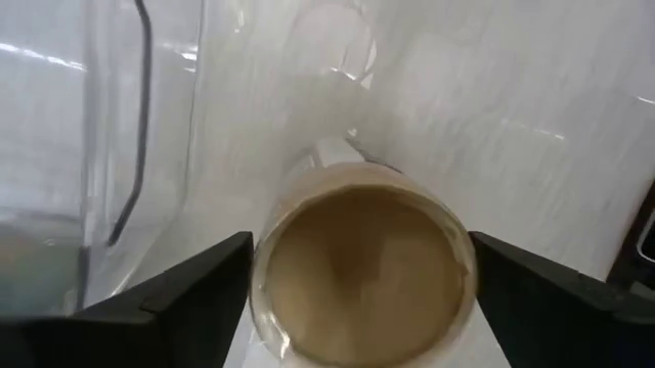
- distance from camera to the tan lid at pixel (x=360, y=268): 3.6 inches
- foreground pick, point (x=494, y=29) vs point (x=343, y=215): point (x=343, y=215)
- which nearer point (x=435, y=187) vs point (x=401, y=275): point (x=401, y=275)
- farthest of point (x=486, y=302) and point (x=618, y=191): point (x=618, y=191)
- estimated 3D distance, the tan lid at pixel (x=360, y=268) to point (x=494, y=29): 6.3 inches
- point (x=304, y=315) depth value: 3.5 inches
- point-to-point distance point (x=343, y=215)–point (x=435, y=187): 4.9 inches
